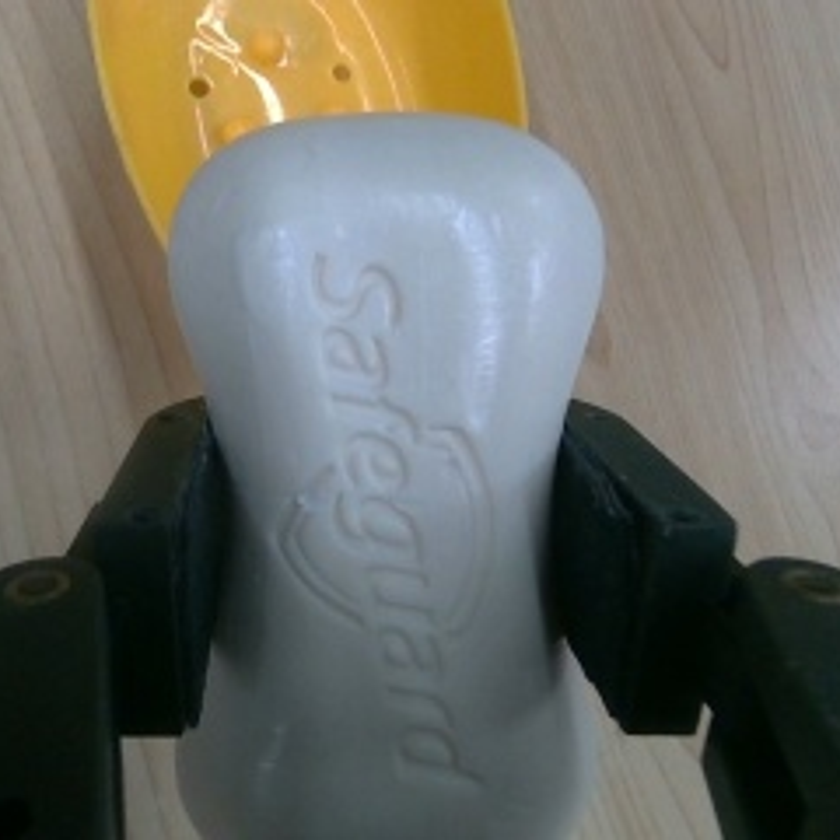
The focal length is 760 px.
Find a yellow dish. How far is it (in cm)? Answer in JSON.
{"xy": [313, 71], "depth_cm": 18.2}
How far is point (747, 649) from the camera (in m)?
0.06
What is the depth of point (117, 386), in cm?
18.0
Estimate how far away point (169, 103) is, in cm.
17.4
